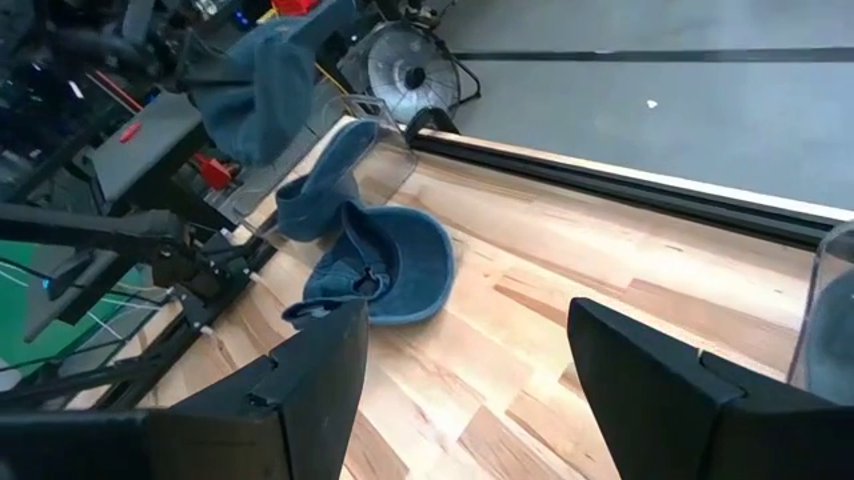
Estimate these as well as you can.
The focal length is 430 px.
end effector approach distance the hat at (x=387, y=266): 15.3 in
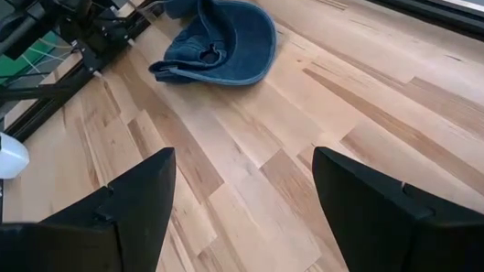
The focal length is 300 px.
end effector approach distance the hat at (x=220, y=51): 15.6 in
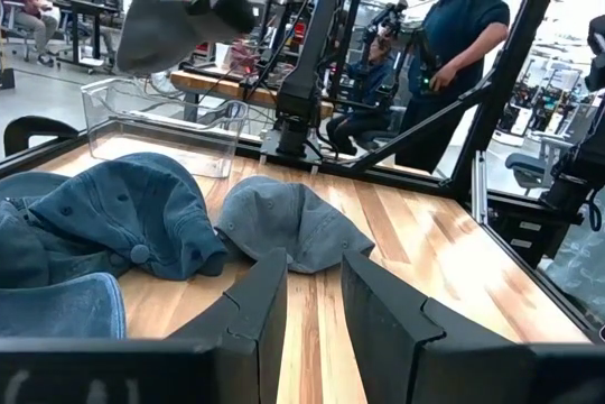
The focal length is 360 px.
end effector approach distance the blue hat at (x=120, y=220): 9.0 in
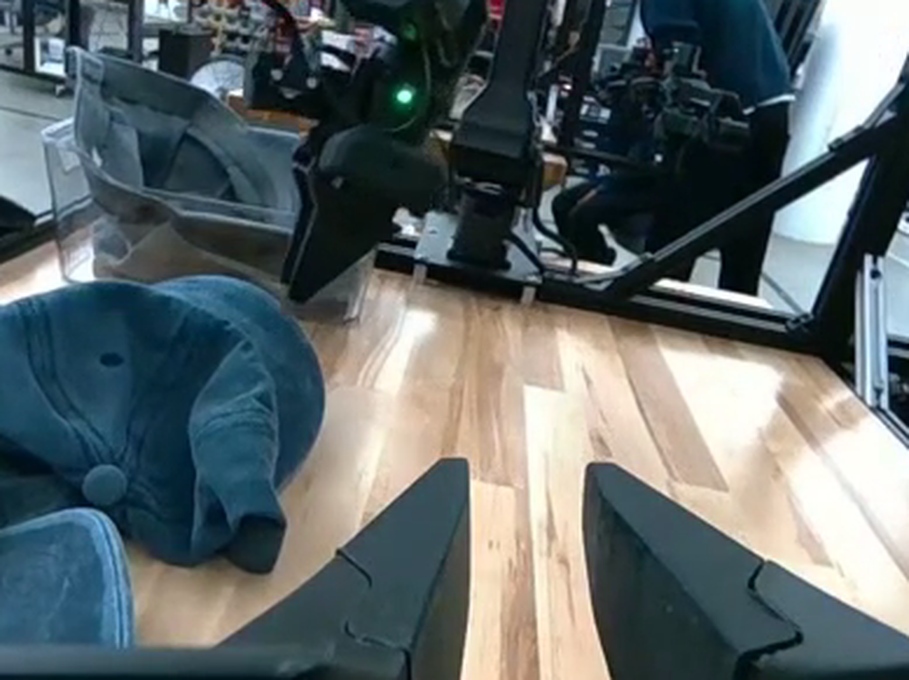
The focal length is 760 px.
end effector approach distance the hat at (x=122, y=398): 9.0 in
